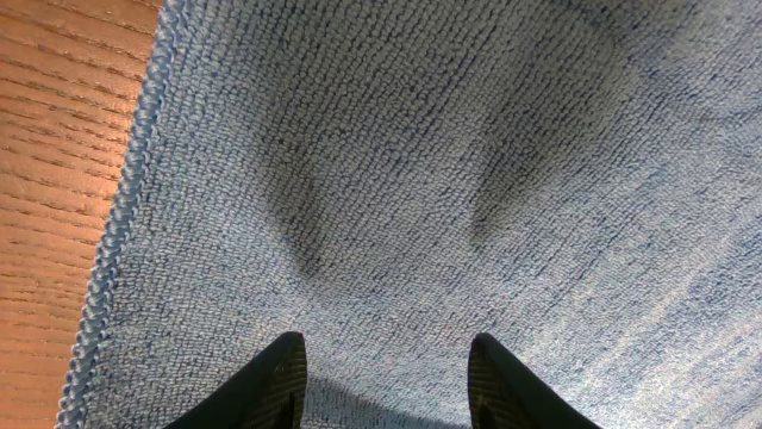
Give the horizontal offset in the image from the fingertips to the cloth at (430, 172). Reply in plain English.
It comes to 13 mm right.
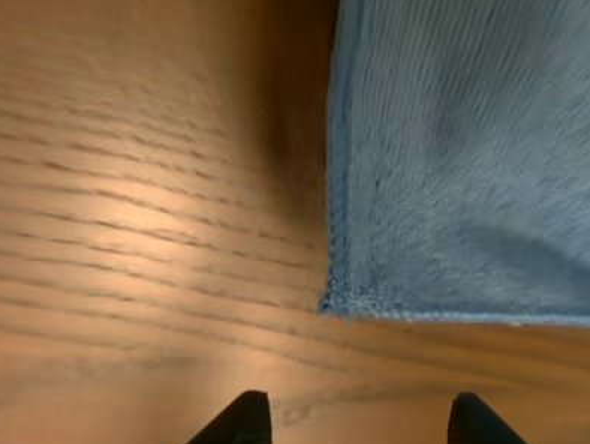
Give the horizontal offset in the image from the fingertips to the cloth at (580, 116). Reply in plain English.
It comes to 62 mm right.
